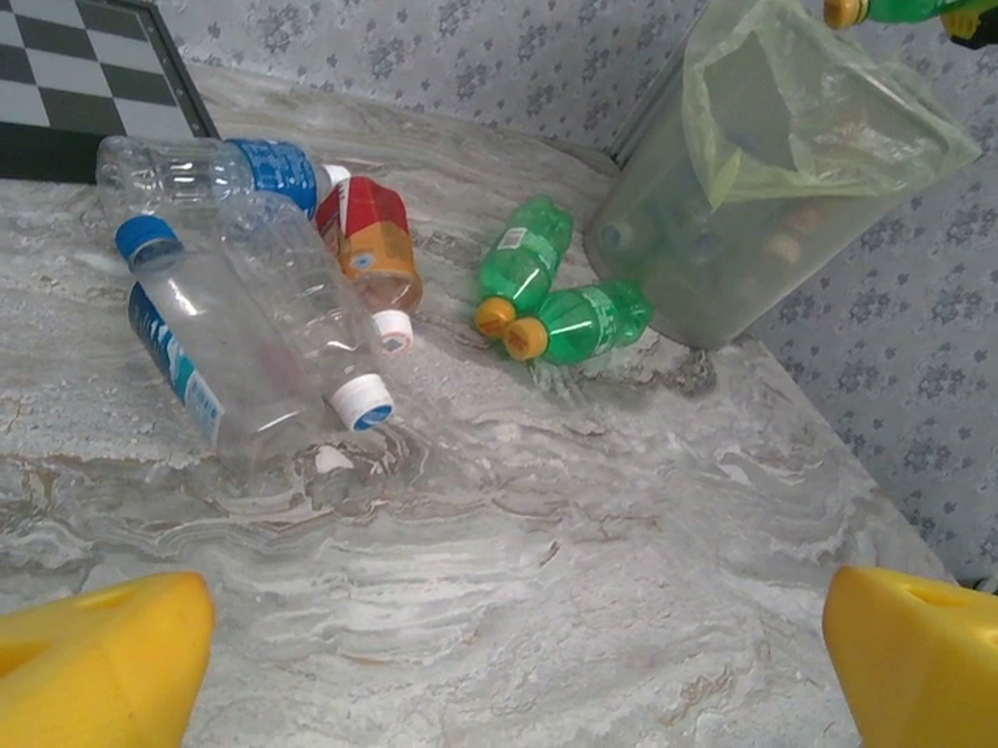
Query: If this image were split down the middle into two tiles, which tile would lack the blue cap near [141, 229], left or right?
Result: right
Query: Looking at a see-through print of this image from the printed side, is the blue cap near [141, 229] to the right or left of the green bottle near [521, 264]?
Result: left
Query: To move the view from the green bottle near [521, 264] over to the blue-labelled bottle near [226, 362], should the camera pan left or right?
Result: left
Query: With the camera's rightward direction counted as positive, is the sideways correction the gripper needs to line up with the blue-labelled bottle near [226, 362] positive or negative?
Result: negative
Query: In a re-render with exponential distance fog, which would show stronger contrast, the blue-labelled bottle near [226, 362] or the green bottle near [521, 264]?
Result: the blue-labelled bottle
